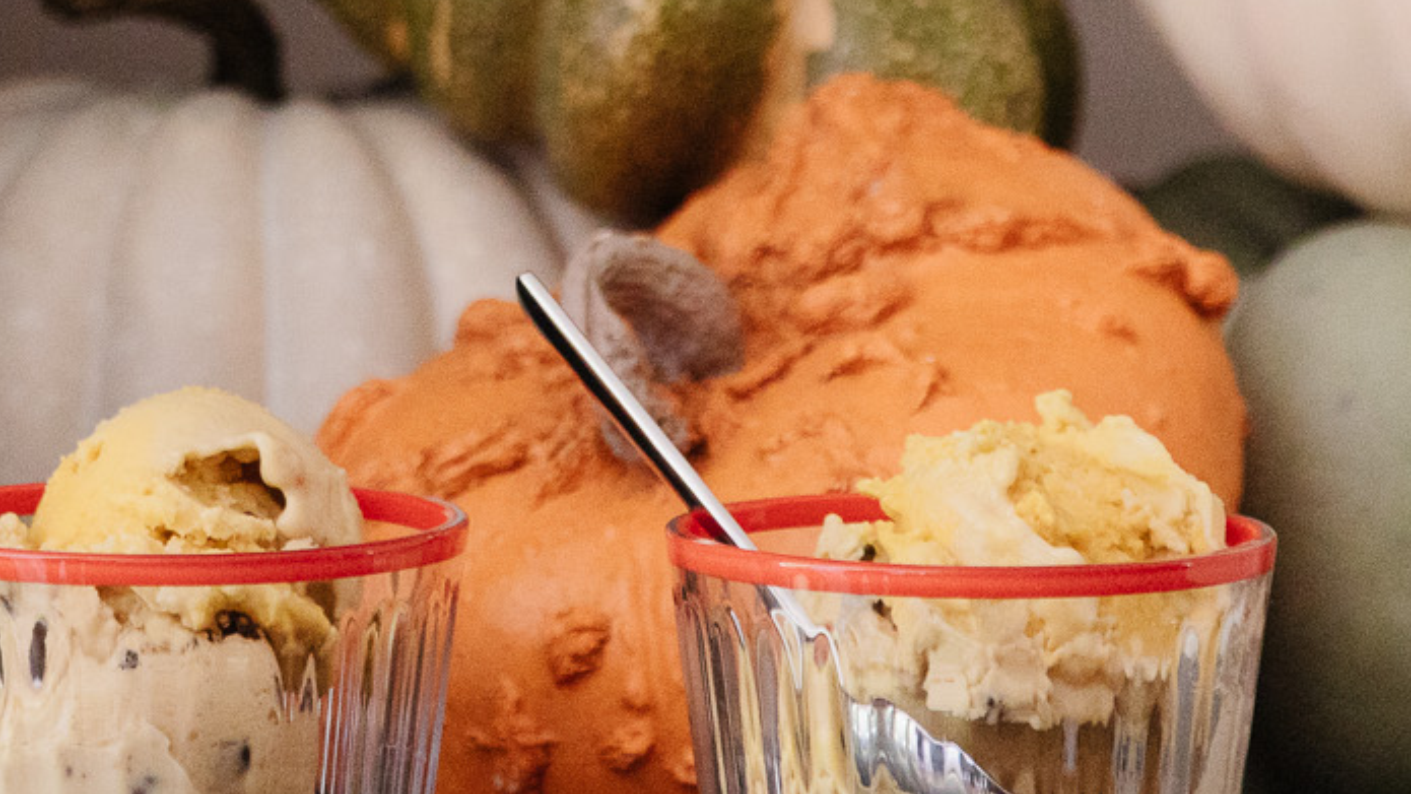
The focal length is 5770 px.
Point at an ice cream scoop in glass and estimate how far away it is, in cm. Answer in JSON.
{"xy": [143, 699], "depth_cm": 93.9}
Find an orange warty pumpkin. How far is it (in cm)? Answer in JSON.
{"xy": [817, 401], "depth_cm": 103.4}
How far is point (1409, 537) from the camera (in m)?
1.067
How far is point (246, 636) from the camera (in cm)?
94.3
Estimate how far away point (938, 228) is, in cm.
105.8
